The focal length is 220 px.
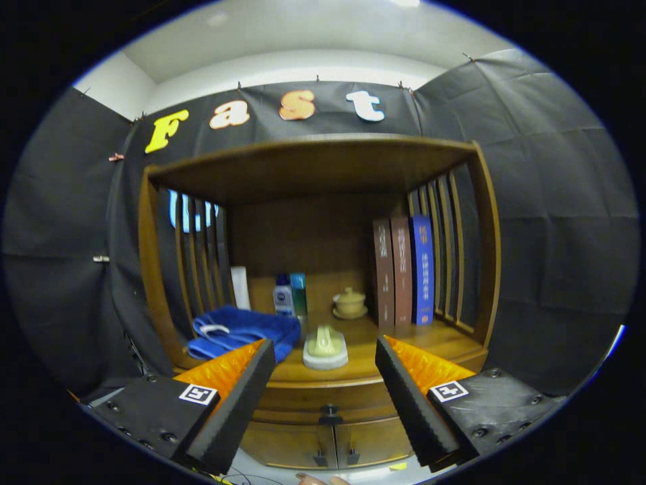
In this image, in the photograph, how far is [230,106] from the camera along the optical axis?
3.249 ft

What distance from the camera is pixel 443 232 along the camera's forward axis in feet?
1.349

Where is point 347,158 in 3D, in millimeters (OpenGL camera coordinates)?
(38, 151, -321)

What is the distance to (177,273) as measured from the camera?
89.2 cm

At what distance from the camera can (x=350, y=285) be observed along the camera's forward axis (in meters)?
0.600

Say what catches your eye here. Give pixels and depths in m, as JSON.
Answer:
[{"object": "saucer", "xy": [350, 315], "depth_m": 0.503}, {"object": "small dark knob", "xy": [329, 409], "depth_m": 0.216}, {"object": "folded blue towel", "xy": [241, 330], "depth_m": 0.334}, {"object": "white box", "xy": [241, 286], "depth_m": 0.527}, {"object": "wooden cabinet", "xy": [319, 168], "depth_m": 0.363}, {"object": "countertop", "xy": [427, 340], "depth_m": 0.340}]

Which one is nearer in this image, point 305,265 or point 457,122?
point 305,265

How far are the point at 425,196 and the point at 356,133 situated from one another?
0.752m

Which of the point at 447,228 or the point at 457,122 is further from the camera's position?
the point at 457,122

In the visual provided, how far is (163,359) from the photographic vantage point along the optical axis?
0.860 m

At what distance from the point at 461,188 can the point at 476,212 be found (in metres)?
0.157

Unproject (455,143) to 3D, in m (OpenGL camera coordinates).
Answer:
(0.204, 0.178, -0.262)

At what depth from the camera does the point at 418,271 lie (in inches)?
16.53

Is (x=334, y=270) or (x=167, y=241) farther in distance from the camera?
(x=167, y=241)

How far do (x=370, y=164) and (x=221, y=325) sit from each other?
0.424 meters

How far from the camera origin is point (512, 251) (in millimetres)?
650

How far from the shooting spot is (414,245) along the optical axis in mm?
425

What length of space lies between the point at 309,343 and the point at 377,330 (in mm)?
168
